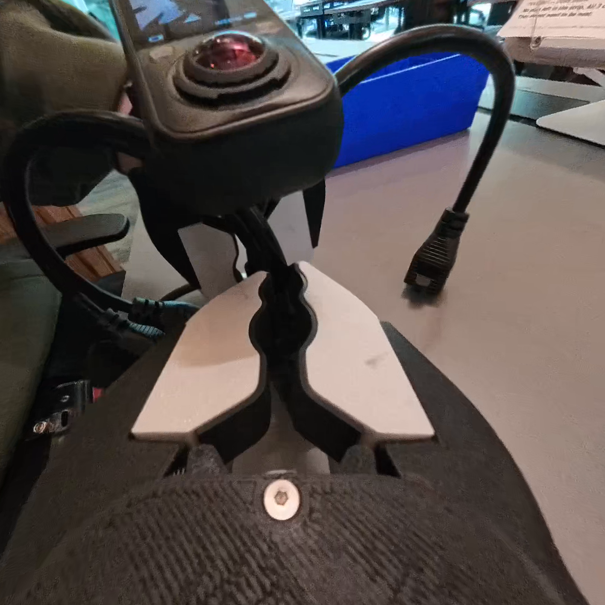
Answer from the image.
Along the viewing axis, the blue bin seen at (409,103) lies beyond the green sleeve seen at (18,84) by 26.1 cm.
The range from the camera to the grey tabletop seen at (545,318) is 22.3 cm.
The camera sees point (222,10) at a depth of 7.9 cm.
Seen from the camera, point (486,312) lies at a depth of 23.4 cm.
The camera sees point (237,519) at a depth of 4.9 cm.
